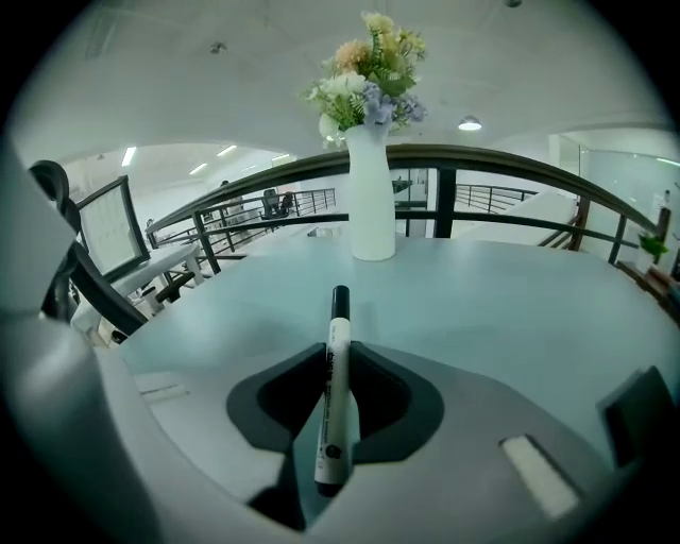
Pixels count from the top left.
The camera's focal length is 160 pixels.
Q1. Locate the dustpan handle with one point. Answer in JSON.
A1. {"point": null}

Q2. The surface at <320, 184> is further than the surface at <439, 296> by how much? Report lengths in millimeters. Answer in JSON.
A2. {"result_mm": 5229}

